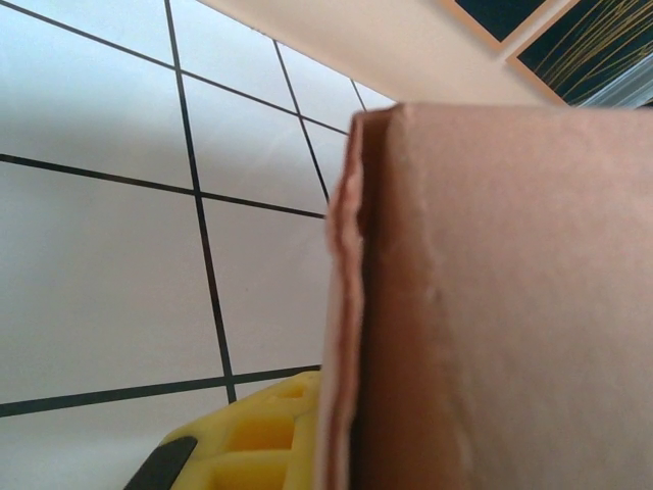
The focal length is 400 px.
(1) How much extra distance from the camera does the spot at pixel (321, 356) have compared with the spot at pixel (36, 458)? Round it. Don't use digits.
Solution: Nine centimetres
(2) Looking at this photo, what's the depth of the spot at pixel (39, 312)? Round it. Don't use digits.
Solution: Fourteen centimetres
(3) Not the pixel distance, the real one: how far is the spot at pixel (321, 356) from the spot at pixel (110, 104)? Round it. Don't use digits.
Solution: Seventeen centimetres
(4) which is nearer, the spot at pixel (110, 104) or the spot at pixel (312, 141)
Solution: The spot at pixel (110, 104)
